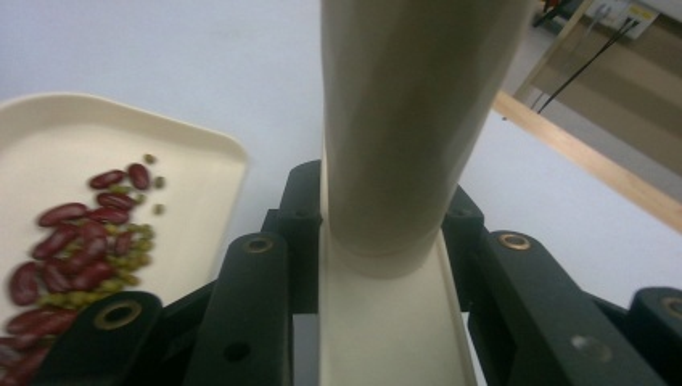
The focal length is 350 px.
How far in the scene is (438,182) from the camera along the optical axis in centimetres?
6.4

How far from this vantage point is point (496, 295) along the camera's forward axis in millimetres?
66

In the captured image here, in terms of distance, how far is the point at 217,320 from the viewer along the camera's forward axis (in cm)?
5.5

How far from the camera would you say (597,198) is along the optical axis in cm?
27.2

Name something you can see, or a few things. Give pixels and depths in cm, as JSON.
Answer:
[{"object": "cream scoop", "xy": [402, 121], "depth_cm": 5.3}]

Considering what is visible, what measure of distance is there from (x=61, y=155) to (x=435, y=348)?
7.32 inches

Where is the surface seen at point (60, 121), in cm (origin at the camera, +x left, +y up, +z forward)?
(13.8, 3.5, 17.0)

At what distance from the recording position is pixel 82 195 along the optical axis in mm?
155

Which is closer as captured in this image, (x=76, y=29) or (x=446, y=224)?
(x=446, y=224)

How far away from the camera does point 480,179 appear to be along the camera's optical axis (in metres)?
0.245

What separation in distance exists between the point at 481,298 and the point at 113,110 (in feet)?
0.627

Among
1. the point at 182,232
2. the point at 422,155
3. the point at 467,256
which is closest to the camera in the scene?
the point at 422,155

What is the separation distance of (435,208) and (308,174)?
46mm

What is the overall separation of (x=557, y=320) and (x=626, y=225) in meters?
0.273

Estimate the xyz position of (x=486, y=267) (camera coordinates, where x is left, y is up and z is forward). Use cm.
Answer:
(-3.0, -1.5, 7.2)

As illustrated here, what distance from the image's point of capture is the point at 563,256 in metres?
0.217

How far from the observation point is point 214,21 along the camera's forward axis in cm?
28.3

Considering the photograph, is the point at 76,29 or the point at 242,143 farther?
the point at 76,29
